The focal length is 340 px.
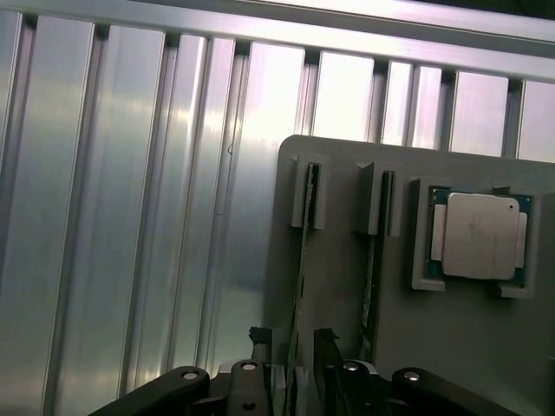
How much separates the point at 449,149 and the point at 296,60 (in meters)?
0.101

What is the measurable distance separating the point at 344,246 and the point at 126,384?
0.459 ft

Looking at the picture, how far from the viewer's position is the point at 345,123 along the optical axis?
0.192 metres

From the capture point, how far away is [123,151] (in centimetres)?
18.6

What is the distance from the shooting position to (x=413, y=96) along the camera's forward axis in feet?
0.639

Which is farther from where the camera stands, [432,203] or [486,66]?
[486,66]

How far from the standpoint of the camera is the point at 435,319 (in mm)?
183

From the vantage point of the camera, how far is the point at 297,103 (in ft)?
0.630

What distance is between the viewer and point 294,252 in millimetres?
183

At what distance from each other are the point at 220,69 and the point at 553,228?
8.08 inches

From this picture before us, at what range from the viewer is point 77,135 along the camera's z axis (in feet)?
0.607

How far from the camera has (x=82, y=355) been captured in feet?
0.600

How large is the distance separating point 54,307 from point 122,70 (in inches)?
5.31

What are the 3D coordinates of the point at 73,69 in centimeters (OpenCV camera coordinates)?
(-11.2, -7.9, 18.6)

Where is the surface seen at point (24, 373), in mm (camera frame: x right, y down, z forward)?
(-136, 87, 182)

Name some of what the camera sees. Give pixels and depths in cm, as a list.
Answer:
- square silver CPU chip (480, 235): 17.2 cm
- ribbed metal table (131, 216): 18.5 cm
- grey holder plate (343, 298): 18.2 cm
- ram (300, 261): 15.9 cm
